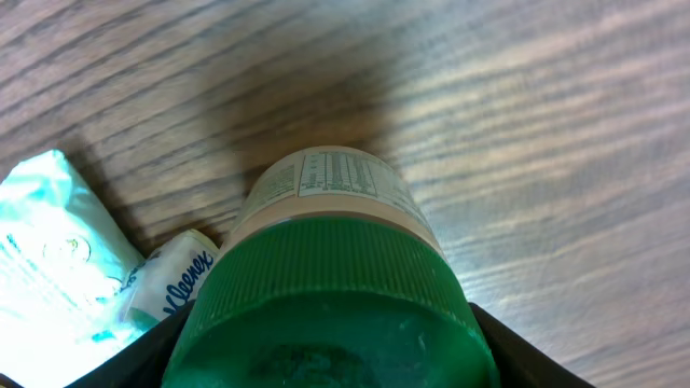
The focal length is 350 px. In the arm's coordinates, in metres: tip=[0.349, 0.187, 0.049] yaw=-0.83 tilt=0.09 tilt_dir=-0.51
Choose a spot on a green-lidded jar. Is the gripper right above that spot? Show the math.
Green-lidded jar: pixel (331, 308)
Spot straight below the gripper: (331, 224)
Offset right in the image ~ -0.004 m
Offset up in the image ~ 0.027 m, ignoring height (the point only appears below the landing spot because of the viewpoint)
Image right, in the arm's axes = (cos(yaw), sin(yaw)) = (cos(-0.83), sin(-0.83)) = (0.675, -0.738)
Image up, in the arm's axes = (-sin(yaw), cos(yaw)) = (0.738, 0.675)
Move = offset right * image right + offset up * image up = -0.004 * (0.675, -0.738) + 0.027 * (0.738, 0.675) = (0.017, 0.021) m
Goal = tip + move = (0.349, 0.187) + (0.017, 0.021) = (0.366, 0.208) m
Distance to move = sqrt(0.017**2 + 0.021**2) = 0.027 m
Lined up (within 0.02 m)? 0.027 >= 0.02, so no
